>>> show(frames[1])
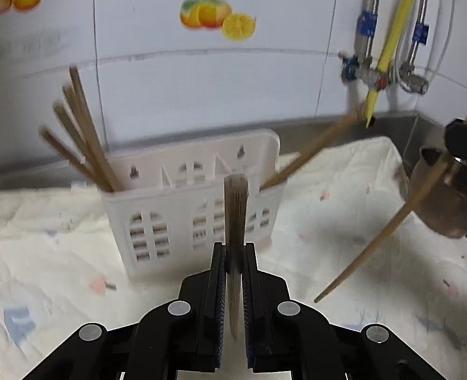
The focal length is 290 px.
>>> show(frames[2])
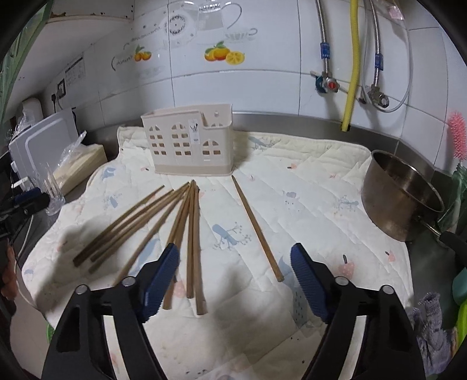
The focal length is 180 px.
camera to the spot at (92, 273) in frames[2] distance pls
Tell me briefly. Depth: 18.5cm.
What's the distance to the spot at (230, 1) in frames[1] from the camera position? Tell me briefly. Roughly 29.3cm.
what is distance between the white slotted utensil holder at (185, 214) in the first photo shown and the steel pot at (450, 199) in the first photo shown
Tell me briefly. About 39.9cm apart.
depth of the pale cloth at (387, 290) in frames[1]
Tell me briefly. It's about 32.1cm away.
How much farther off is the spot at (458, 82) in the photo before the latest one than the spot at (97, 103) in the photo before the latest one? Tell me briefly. About 13.6cm.
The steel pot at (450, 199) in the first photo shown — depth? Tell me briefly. Somewhere near 35.9cm.
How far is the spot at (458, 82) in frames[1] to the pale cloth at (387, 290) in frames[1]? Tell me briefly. The distance is about 47.0cm.
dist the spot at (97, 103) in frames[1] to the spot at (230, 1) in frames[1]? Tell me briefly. Somewhere around 20.4cm.
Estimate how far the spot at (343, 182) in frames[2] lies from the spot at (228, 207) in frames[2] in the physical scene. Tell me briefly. approx 26.3cm
